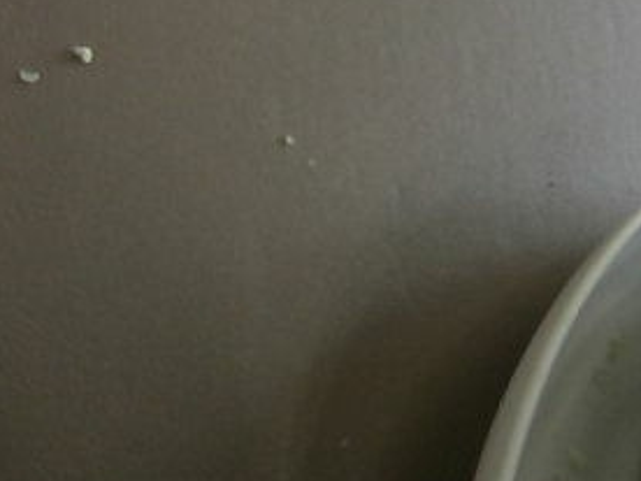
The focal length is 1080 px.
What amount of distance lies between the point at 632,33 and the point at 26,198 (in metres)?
0.129

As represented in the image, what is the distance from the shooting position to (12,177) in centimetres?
15.2

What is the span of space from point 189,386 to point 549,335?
5.6 cm

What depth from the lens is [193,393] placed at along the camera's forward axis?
0.160 meters

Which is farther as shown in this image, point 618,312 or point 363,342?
point 618,312

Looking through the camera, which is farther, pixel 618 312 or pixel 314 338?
pixel 618 312

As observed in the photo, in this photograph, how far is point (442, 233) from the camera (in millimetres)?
186

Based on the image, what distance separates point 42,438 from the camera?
14.9cm

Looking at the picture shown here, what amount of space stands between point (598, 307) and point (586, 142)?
0.111 ft

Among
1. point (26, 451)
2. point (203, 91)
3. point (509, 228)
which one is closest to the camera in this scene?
point (26, 451)

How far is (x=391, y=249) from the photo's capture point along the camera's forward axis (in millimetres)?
181

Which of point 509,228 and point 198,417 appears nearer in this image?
point 198,417

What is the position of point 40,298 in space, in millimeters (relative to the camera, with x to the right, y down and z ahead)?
(-38, 8, 152)

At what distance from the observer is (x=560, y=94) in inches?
8.09

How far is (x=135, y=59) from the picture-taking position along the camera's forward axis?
164 millimetres

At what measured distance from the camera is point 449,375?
0.599 ft

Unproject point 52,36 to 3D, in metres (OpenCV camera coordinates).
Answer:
(-0.039, -0.030, 0.158)

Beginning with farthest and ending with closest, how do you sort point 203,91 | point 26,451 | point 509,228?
1. point 509,228
2. point 203,91
3. point 26,451

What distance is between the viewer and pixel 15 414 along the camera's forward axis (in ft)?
0.486

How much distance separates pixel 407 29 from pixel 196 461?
8.2cm

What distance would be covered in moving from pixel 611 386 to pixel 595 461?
14 millimetres

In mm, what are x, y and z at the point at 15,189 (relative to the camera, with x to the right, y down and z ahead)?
(-42, -7, 152)
